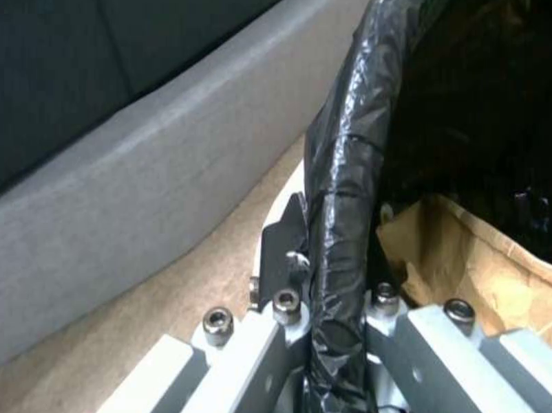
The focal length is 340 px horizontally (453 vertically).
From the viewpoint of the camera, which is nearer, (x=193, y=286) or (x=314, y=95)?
(x=193, y=286)

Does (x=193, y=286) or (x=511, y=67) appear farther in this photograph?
(x=193, y=286)

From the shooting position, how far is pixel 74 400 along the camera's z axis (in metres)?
0.381

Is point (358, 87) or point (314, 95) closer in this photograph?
point (358, 87)

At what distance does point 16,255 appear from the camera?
1.101 feet

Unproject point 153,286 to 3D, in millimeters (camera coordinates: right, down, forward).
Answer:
(-169, 84, 460)

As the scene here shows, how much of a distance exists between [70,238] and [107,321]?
4.47 inches

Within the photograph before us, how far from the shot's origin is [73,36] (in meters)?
0.304

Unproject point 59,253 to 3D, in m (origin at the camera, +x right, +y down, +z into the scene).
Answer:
(-0.240, 0.039, 0.364)

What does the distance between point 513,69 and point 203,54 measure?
12.86 inches

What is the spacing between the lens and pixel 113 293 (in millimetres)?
442

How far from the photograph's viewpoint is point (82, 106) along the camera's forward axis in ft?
1.092

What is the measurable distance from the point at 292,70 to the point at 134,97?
23.8 cm

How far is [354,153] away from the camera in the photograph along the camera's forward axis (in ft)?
0.325

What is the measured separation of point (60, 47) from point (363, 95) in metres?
0.307

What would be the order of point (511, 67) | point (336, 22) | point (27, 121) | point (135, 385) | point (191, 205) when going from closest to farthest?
point (135, 385), point (511, 67), point (27, 121), point (191, 205), point (336, 22)

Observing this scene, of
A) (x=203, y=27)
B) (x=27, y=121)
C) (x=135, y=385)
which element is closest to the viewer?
(x=135, y=385)

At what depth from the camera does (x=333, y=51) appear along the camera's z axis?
1.950 ft

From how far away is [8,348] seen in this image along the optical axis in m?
0.398

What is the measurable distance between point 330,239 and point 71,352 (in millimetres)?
440

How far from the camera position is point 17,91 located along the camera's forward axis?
0.287 m

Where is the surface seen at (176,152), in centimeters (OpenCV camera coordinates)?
(-11.7, -4.7, 39.6)

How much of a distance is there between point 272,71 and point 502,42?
13.03 inches
